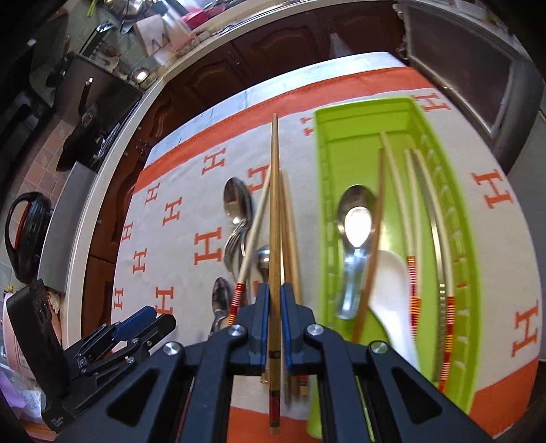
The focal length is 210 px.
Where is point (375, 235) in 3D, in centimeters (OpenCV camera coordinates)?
(8.4, 0.0, 15.9)

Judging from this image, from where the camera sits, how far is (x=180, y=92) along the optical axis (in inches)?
29.35

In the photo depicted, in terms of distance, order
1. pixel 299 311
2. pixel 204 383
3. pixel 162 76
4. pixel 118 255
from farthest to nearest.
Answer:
pixel 162 76
pixel 118 255
pixel 299 311
pixel 204 383

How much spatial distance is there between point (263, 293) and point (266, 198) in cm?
14.8

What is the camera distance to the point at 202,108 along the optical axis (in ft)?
2.81

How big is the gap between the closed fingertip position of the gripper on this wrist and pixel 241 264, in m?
0.10

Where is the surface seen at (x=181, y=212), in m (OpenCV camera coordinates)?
(-0.146, -0.036, 0.307)

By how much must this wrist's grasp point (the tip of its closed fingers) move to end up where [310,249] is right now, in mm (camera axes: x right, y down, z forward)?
(34, -23, 67)

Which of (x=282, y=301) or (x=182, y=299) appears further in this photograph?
(x=182, y=299)

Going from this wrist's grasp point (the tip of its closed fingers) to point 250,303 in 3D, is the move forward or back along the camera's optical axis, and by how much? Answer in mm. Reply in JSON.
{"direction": "forward", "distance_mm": 74}

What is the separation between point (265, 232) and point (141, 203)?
1.104 ft

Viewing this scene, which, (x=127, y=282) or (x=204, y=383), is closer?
(x=204, y=383)

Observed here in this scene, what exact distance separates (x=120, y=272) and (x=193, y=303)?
9.79 inches

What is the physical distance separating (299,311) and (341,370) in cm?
4.3

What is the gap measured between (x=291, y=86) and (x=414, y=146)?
0.27 meters

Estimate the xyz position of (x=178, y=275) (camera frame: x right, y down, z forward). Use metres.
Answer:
(-0.131, 0.056, 0.262)

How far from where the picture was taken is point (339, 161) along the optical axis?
21.3 cm

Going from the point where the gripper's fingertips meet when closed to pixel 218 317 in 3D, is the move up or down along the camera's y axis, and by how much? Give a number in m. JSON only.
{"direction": "down", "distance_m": 0.052}

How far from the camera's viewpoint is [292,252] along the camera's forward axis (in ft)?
0.65

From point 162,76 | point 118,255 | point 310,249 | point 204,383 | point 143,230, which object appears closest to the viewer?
point 204,383

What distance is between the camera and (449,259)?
0.13 m

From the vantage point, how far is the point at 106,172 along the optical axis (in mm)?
425

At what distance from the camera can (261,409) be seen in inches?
6.06

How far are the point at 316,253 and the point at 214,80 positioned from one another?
94.0 cm

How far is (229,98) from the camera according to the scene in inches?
15.99

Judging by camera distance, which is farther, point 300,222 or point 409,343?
point 300,222

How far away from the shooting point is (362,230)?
16.9 cm
